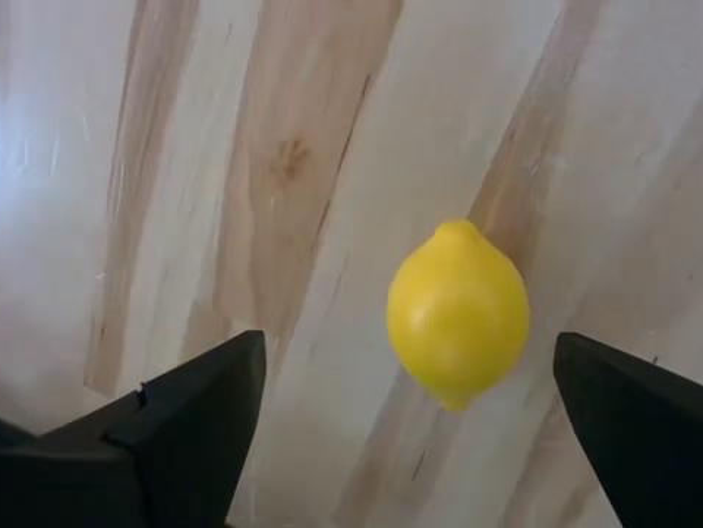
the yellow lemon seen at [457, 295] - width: 4.5 cm
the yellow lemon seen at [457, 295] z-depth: 13.6 cm
